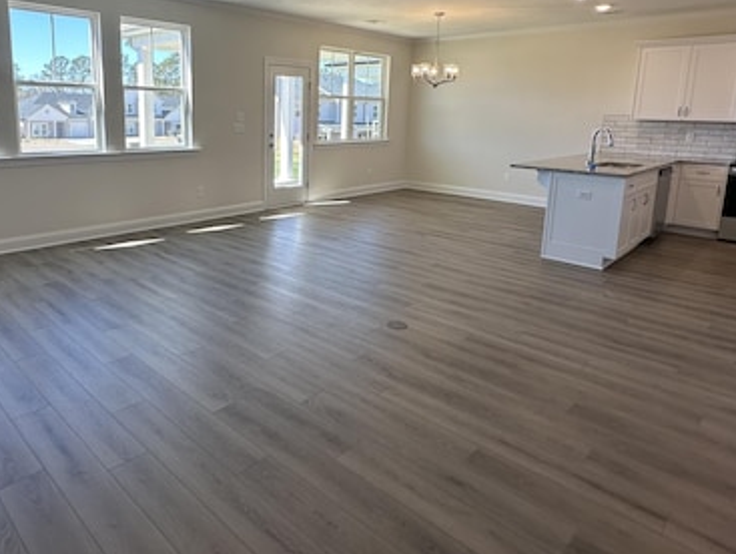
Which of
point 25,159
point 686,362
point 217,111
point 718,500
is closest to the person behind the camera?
point 718,500

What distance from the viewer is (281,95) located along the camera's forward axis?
708 centimetres

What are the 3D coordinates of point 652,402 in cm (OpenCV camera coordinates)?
(142, 60, 304)

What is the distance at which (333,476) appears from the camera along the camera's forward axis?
2241 mm

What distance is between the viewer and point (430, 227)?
6.69m

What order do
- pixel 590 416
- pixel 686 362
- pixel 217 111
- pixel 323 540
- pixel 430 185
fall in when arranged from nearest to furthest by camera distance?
pixel 323 540
pixel 590 416
pixel 686 362
pixel 217 111
pixel 430 185

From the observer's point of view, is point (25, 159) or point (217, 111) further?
point (217, 111)

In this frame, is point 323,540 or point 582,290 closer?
point 323,540

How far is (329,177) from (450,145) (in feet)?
7.56

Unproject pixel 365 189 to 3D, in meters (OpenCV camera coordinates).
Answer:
(-0.10, -1.57, 8.94)

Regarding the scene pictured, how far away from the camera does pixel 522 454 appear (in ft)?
8.25

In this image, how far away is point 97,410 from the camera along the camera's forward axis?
246cm

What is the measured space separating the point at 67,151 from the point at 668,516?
17.8 feet

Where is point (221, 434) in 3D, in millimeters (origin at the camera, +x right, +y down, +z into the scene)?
(-684, 692, 2409)

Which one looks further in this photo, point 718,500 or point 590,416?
point 590,416

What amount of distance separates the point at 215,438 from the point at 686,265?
4997 millimetres

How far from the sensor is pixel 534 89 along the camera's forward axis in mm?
7964

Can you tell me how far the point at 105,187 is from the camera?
530 centimetres

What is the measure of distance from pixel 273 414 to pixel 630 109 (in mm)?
6754

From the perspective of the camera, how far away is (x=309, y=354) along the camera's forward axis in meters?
3.20

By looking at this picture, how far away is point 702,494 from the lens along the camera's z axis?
2.41m

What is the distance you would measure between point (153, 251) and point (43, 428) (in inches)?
114

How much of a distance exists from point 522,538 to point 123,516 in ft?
4.63
